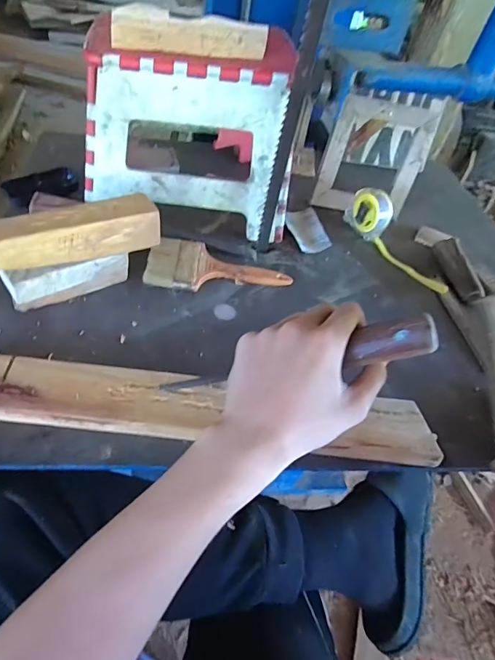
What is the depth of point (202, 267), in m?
0.54
